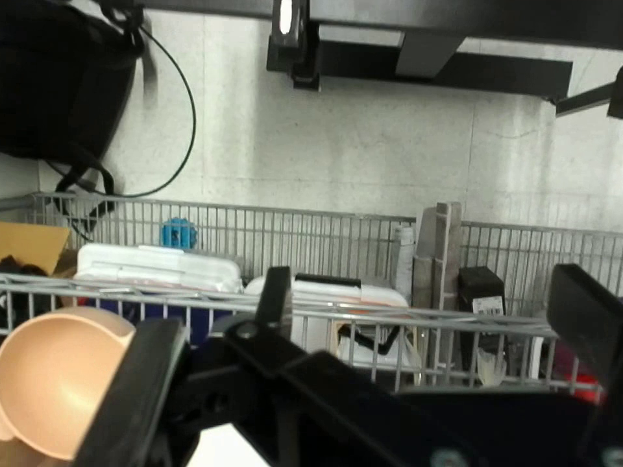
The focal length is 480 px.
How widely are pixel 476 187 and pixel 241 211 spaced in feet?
1.739

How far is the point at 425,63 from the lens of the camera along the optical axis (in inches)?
33.62

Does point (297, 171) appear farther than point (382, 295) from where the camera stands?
Yes

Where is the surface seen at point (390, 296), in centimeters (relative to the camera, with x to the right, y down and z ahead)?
(13.4, 10.7, 80.0)

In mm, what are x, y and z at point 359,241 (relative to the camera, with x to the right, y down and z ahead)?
(107, 18, 1040)

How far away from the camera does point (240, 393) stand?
0.381 feet

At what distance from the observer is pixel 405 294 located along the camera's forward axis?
3.064 feet

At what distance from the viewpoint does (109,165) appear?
1136mm

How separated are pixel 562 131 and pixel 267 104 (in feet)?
2.145

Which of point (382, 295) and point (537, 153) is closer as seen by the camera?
point (382, 295)

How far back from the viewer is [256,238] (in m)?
1.071

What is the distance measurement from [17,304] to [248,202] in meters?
0.704

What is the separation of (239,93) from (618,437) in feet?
3.567

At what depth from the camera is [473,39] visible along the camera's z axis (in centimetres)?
99.2

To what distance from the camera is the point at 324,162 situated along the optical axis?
108.3cm

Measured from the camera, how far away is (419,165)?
1.060 meters

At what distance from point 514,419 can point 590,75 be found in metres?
1.108

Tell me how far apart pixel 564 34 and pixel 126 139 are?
3.319ft

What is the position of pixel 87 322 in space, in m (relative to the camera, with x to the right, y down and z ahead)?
(-0.164, 0.065, 0.359)

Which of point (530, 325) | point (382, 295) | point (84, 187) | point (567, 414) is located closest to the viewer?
point (567, 414)

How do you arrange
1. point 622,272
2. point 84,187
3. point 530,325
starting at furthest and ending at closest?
point 84,187 > point 622,272 > point 530,325

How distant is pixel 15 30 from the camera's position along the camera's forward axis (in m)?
0.772

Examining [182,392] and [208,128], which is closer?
[182,392]
